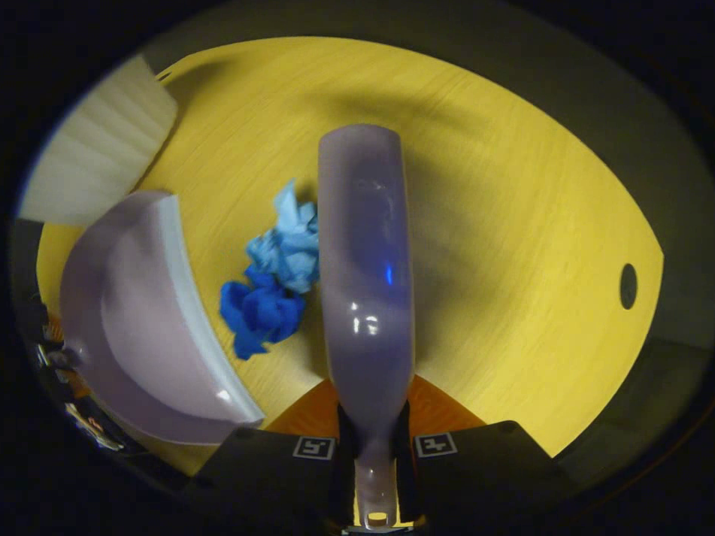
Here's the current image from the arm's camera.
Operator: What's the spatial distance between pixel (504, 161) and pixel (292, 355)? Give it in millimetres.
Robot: Around 219 millimetres.
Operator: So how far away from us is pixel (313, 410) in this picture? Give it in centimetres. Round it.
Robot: 9 centimetres from the camera.
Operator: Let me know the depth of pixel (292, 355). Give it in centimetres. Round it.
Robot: Maybe 14 centimetres.
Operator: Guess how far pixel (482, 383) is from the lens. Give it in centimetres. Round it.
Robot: That's 14 centimetres.
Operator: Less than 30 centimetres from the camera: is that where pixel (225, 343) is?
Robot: Yes
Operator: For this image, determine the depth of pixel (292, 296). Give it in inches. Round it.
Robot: It's 5 inches away.
